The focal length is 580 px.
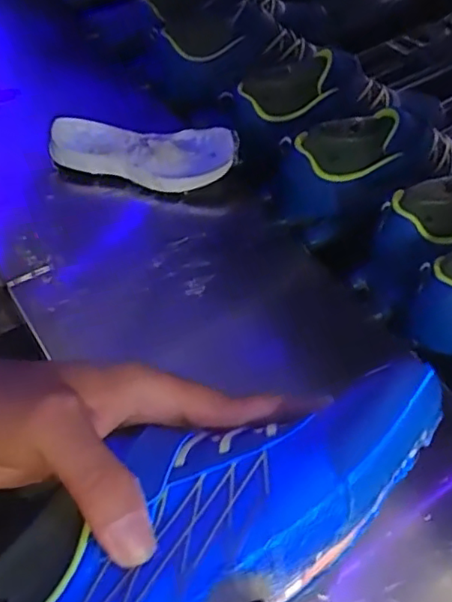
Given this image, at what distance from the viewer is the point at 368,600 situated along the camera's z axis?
35.7 cm

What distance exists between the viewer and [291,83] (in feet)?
1.96

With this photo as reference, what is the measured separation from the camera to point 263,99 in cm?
60.2

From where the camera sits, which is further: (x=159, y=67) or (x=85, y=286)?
(x=159, y=67)

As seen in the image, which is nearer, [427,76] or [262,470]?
[262,470]

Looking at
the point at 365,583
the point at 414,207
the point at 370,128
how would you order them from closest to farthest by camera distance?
1. the point at 365,583
2. the point at 414,207
3. the point at 370,128

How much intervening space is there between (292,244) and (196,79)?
260 mm

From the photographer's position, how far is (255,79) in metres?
0.60

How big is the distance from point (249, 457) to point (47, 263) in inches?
13.03

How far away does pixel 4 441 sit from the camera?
227 millimetres

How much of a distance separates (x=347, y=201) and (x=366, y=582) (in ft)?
1.13

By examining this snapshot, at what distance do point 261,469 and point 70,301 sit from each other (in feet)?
1.01

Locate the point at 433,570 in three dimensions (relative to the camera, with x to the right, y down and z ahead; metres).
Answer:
(0.131, 0.171, 0.369)

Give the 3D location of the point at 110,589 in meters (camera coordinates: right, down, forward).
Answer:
(-0.042, 0.105, 0.211)

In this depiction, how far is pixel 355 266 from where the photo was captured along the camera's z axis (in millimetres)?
567

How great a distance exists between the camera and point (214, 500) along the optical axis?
22.5cm

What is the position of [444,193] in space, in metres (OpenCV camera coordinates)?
(0.181, -0.089, 0.486)

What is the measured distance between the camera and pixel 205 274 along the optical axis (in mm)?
508

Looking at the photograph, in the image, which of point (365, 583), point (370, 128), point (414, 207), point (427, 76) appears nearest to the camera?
point (365, 583)

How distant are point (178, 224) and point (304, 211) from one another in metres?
0.13

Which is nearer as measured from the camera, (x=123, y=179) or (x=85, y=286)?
(x=85, y=286)

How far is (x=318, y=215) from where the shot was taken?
0.58 metres

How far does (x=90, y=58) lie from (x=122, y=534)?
2.350ft
